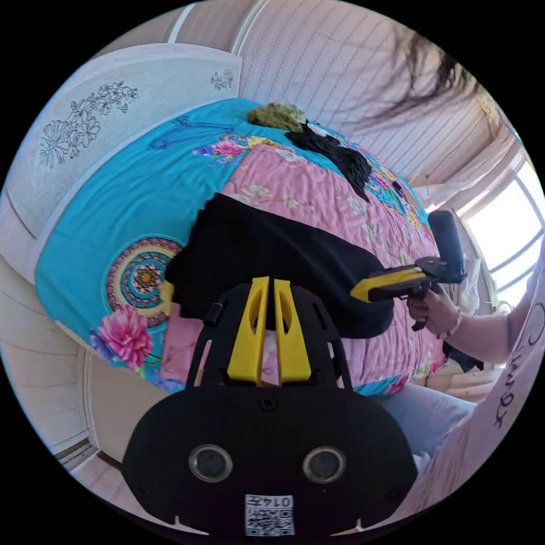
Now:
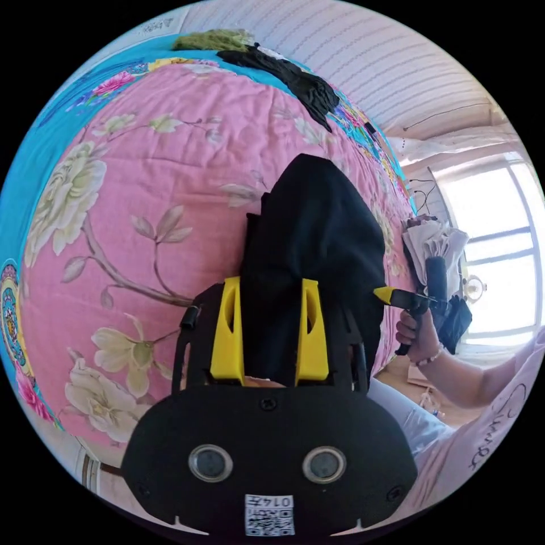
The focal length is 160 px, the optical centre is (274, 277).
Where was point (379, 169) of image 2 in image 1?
[405, 222]
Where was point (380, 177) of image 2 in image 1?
[405, 229]
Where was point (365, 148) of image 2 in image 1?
[393, 207]
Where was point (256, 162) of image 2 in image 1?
[335, 230]
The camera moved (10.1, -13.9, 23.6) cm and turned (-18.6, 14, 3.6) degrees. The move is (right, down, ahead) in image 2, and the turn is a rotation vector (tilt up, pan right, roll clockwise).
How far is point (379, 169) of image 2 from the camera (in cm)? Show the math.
In image 1: (405, 222)
Lens distortion: too large to triangulate
Depth by eye ≈ 60.3 cm
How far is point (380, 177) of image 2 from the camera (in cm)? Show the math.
In image 1: (405, 229)
Lens distortion: too large to triangulate
Depth by eye ≈ 55.1 cm
